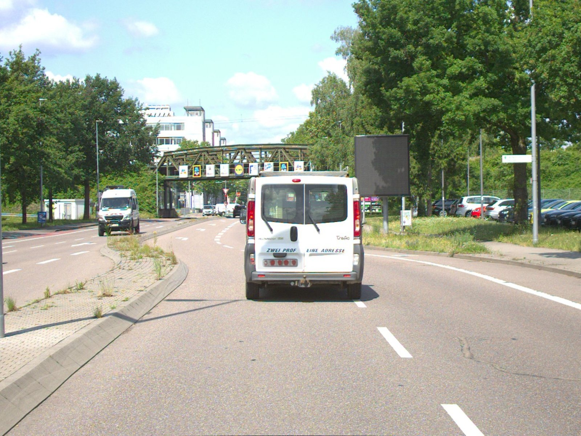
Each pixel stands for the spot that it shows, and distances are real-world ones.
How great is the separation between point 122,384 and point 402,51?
3907cm

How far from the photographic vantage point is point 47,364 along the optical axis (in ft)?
34.4

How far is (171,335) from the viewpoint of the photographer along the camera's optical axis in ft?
47.8

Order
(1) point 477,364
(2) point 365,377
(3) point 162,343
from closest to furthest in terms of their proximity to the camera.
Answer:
(2) point 365,377 < (1) point 477,364 < (3) point 162,343

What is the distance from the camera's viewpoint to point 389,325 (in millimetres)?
15918

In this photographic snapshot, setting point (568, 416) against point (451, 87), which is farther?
point (451, 87)

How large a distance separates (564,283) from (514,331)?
402 inches

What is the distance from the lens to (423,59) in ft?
163

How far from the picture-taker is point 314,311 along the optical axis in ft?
59.2

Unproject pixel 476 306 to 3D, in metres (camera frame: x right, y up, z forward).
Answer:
(2.87, -1.35, 19.22)

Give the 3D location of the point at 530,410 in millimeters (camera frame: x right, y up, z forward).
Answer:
(1818, -1444, 9431)

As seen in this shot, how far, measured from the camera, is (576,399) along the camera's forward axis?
10036mm

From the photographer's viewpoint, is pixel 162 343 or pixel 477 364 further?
pixel 162 343

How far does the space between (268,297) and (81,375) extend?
382 inches

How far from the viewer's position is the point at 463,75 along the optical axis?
47.2m

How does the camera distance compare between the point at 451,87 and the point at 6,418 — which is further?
the point at 451,87

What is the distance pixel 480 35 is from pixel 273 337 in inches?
1396

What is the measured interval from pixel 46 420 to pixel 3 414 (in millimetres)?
446

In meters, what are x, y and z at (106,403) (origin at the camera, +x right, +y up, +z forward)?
(-1.42, -1.42, 9.59)

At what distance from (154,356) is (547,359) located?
3940 millimetres

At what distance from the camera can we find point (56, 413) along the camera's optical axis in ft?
29.7

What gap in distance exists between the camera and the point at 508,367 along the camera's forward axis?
1197 cm

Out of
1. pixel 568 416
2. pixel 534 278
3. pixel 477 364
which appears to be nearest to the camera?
pixel 568 416
